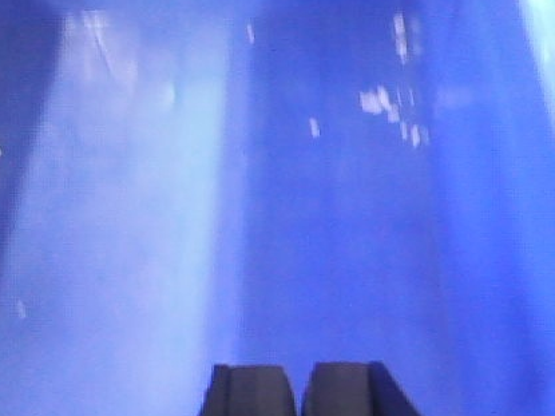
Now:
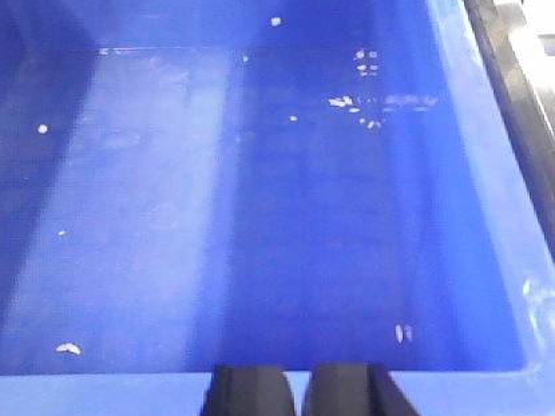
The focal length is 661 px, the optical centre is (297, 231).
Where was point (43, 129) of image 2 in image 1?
out of view
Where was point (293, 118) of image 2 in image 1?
[315, 130]
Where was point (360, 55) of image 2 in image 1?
[399, 29]
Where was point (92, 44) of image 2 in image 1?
[53, 17]
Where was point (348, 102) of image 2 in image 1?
[385, 105]
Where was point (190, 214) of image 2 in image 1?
[186, 281]
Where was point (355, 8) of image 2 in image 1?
out of view
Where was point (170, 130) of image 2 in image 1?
[157, 148]
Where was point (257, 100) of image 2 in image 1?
[267, 101]
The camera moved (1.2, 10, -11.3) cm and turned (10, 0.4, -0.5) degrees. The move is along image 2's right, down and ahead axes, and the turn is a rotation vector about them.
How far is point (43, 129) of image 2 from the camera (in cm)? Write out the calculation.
In image 1: out of view, so can't triangulate
Depth by eye: about 52.9 cm
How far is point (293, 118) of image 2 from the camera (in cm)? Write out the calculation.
In image 1: (315, 130)
Lens distortion: small
With the camera's turn undone = (315, 130) rotated by (-10, -0.4, 0.5) degrees = (311, 246)
Disparity in y = 246 - 118 = 128 px
Pixels from centre = 246 - 231 = 15 px
Depth = (focal length * move down - pixels from centre * move ahead) / disparity = (661 * 10 - 15 * (-11.3)) / 128 = (6610 - (-169.5)) / 128 = 6779.5 / 128 = 53.0 cm
